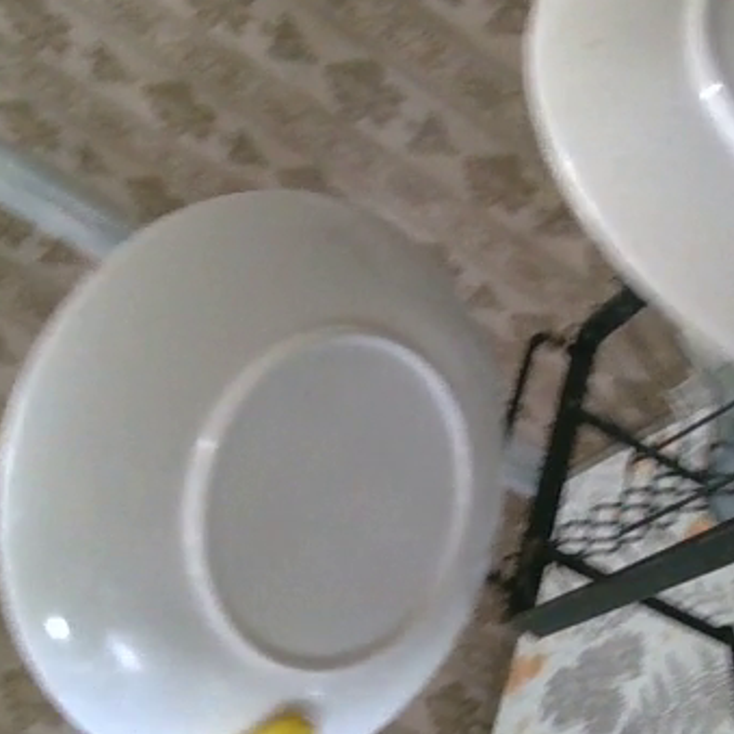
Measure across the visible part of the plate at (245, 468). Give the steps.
True size ≈ 16.1 cm
Edges: (245, 195), (245, 730)
Apparent size = 730 - 195 = 535 px
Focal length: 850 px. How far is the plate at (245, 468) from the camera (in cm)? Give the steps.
Depth = focal length * true size / apparent size = 850 * 16.1 / 535 = 25.6 cm
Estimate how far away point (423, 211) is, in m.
0.794
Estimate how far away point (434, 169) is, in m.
0.749
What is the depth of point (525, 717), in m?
0.860
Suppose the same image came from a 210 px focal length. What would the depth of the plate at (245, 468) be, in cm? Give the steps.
Depth = focal length * true size / apparent size = 210 * 16.1 / 535 = 6.3 cm
